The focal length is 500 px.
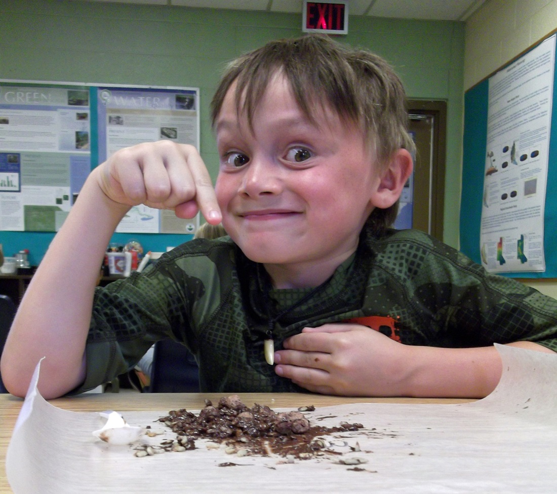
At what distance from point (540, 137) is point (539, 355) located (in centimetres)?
228

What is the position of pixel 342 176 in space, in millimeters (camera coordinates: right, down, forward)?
(96, -106, 752)

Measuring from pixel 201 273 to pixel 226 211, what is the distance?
0.17m

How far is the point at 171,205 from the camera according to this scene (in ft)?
2.02

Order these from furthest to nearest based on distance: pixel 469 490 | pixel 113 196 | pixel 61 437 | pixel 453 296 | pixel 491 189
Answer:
pixel 491 189 → pixel 453 296 → pixel 113 196 → pixel 61 437 → pixel 469 490

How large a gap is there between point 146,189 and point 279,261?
23 cm

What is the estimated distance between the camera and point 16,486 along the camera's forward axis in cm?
32

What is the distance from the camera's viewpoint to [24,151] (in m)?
3.25

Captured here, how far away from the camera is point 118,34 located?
128 inches

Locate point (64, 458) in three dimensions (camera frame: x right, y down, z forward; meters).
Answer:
(-0.17, 0.17, 0.40)

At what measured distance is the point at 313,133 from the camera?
0.73 metres

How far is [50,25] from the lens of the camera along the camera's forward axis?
3197mm

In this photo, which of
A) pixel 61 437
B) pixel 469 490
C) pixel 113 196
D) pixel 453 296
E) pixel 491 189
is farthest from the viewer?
pixel 491 189

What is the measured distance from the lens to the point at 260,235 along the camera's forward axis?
724mm

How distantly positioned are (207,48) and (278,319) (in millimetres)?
2903

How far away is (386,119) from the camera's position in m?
0.85

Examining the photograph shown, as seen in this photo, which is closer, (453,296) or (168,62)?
(453,296)

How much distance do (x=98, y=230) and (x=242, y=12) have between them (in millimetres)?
3008

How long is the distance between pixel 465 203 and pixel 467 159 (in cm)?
29

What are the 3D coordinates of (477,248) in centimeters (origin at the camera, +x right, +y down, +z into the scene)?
(126, 1, 314)

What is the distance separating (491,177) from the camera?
2990mm

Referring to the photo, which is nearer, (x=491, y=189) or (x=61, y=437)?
(x=61, y=437)

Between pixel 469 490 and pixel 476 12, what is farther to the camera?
pixel 476 12
